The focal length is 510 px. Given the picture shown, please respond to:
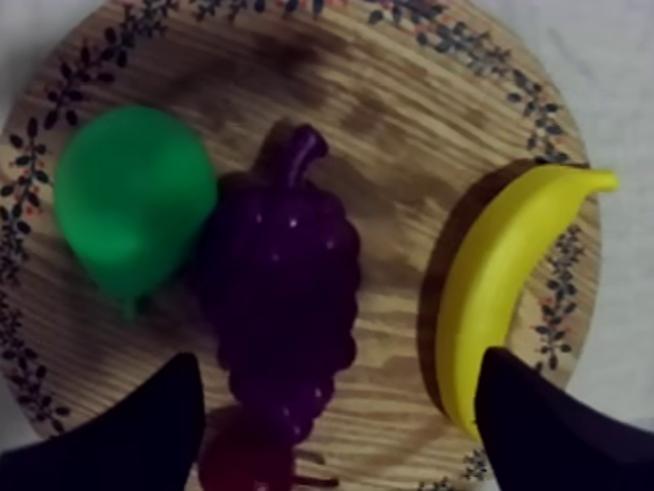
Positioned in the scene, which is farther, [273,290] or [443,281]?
[443,281]

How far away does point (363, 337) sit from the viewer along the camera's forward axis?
25.1 cm

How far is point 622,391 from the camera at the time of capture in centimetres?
29.0

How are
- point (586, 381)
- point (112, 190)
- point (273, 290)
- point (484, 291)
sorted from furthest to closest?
point (586, 381)
point (484, 291)
point (273, 290)
point (112, 190)

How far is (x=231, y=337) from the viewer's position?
197 millimetres

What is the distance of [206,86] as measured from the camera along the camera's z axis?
0.21 meters

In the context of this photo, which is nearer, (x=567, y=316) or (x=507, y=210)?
(x=507, y=210)

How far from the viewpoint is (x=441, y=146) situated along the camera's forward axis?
0.773 ft

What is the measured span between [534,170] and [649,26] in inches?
5.68

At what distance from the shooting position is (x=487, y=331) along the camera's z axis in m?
0.22

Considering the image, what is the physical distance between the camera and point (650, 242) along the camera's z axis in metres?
0.27

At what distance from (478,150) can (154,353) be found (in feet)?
0.61

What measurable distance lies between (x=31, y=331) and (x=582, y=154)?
0.30m

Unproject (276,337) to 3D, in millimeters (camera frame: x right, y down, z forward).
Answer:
(-20, 35, 192)

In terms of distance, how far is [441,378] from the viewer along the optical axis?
0.767 ft

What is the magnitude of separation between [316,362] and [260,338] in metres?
0.03

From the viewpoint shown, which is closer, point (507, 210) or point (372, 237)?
point (507, 210)

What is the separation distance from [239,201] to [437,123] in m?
0.10

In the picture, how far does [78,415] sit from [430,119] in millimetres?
232

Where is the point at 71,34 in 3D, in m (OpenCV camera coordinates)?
(-0.116, -0.096, 0.193)

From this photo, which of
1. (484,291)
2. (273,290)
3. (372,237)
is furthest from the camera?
(372,237)

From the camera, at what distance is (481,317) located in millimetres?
216

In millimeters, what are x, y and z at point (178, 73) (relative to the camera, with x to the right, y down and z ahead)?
(-66, -76, 209)
